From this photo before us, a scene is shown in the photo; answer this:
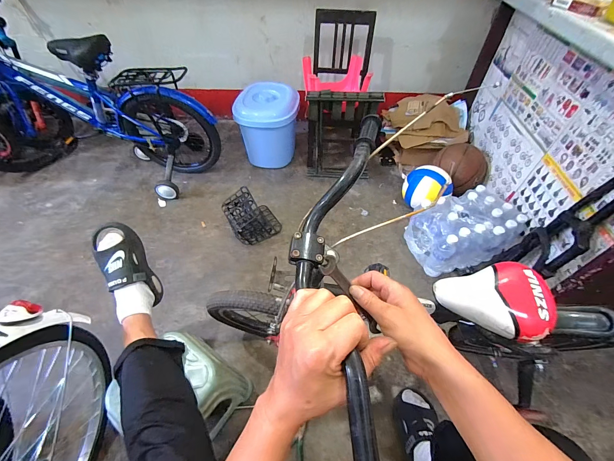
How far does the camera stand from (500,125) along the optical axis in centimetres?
123.4

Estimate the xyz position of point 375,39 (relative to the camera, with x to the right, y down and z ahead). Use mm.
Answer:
(355, -982, 1445)

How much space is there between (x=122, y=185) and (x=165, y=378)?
1.187 metres

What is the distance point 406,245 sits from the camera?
119.3 centimetres

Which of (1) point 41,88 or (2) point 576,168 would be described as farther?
(1) point 41,88

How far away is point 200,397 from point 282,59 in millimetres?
1595

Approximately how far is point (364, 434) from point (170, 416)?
0.481 metres

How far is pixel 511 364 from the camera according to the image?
2.854 feet

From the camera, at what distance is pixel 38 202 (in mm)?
1400

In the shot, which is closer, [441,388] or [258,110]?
[441,388]

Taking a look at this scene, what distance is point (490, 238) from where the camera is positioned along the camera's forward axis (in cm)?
102.1

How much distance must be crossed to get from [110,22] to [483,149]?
1950mm

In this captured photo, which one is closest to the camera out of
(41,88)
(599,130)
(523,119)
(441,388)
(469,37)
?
(441,388)

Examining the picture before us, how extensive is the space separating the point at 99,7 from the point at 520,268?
2.021m

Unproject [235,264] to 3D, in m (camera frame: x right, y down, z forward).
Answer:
(-0.301, 0.146, 1.184)

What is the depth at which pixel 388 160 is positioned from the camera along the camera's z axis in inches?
61.77

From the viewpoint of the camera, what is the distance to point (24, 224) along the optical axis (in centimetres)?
129.7

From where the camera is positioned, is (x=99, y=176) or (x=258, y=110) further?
(x=99, y=176)

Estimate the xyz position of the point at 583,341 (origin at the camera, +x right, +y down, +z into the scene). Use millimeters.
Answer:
(603, 243, 611)

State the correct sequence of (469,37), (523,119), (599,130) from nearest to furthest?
(599,130) → (523,119) → (469,37)

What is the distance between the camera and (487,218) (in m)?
1.051

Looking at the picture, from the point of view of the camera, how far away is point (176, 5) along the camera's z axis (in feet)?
4.625

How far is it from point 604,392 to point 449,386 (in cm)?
97.3
